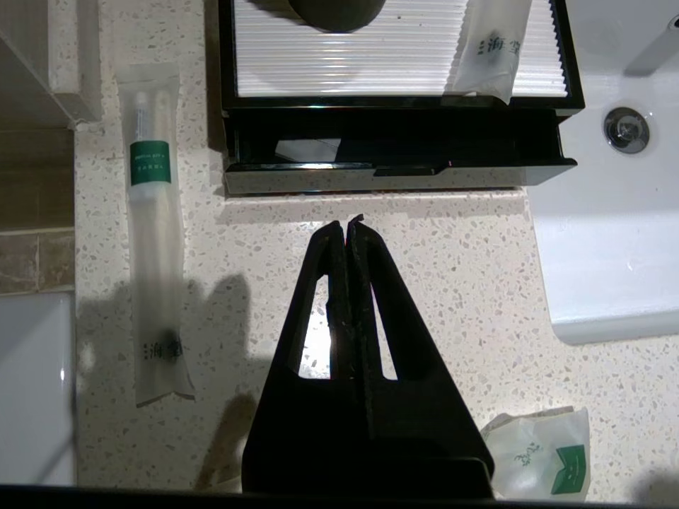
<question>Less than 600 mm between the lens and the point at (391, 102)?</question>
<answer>yes</answer>
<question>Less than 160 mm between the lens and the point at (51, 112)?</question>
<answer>no</answer>
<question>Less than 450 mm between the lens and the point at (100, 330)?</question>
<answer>yes</answer>
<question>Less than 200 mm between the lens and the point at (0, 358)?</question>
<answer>no</answer>
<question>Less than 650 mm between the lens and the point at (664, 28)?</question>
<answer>yes</answer>
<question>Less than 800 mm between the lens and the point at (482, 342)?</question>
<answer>yes</answer>
